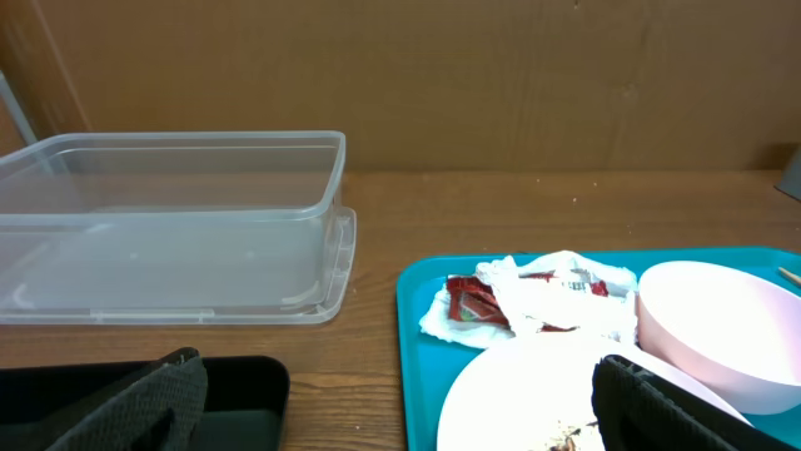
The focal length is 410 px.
### From the wrist camera view, how far is the teal tray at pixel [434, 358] from the fingertips, in mm? Digits only.
219

### From the wrist camera view, how far is the bowl at pixel [719, 327] from the fingertips, in mm? Digits only.
340

